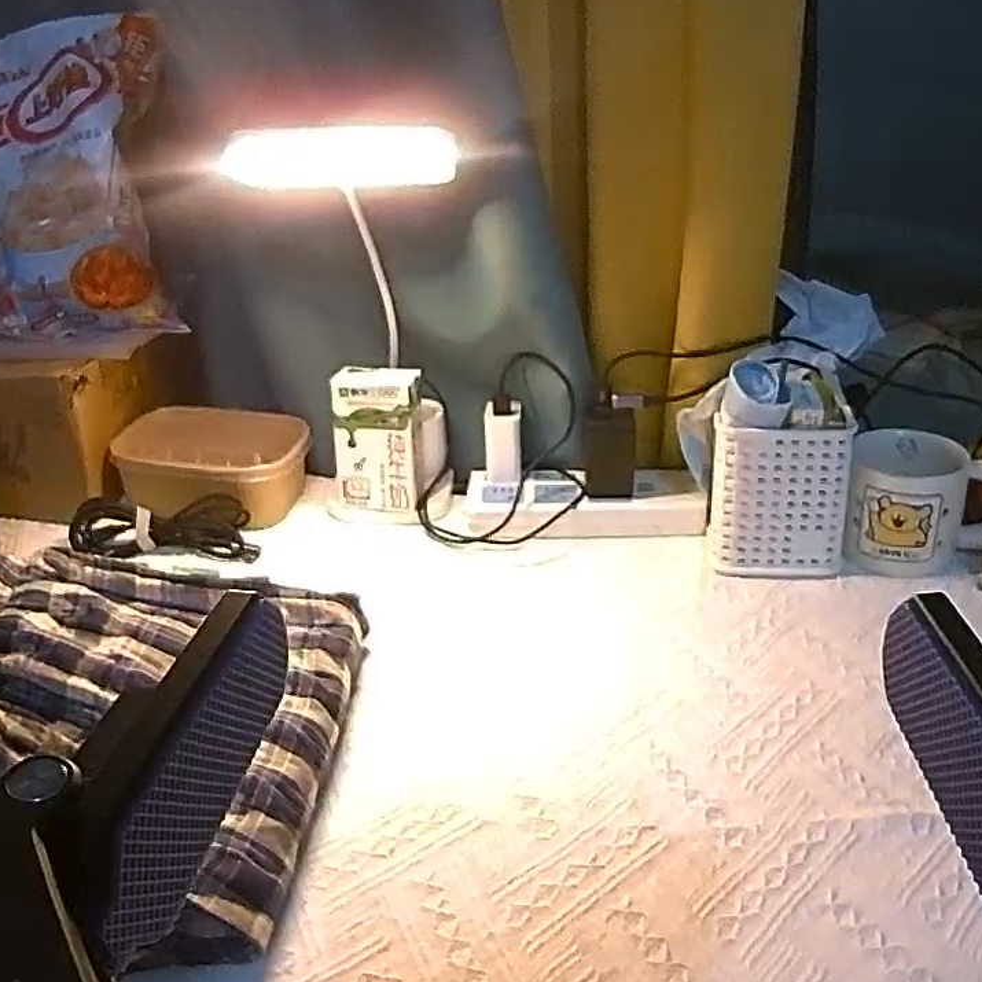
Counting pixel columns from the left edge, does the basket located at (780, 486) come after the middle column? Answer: yes
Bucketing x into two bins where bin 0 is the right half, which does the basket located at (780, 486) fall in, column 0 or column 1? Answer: column 0
